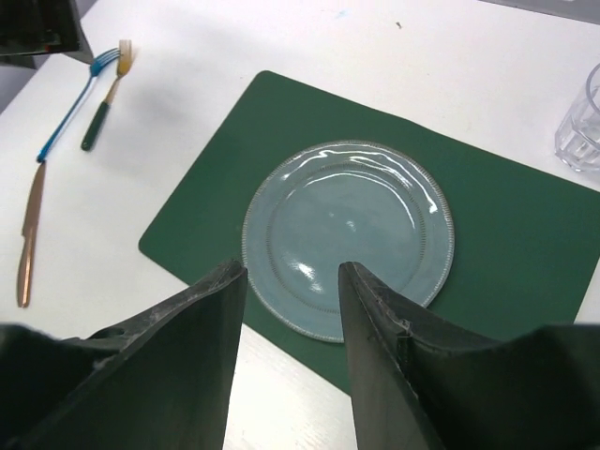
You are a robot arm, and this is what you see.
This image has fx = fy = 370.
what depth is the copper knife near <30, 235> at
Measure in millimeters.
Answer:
The camera is 495 mm from the copper knife near <30, 235>.
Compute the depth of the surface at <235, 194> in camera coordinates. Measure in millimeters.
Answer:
Estimated at 452 mm.
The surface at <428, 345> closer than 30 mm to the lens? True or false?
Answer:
False
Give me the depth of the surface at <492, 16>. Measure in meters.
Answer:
Approximately 0.470 m.
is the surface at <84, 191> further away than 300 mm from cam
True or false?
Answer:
True
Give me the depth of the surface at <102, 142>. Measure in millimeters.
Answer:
Close to 529 mm.
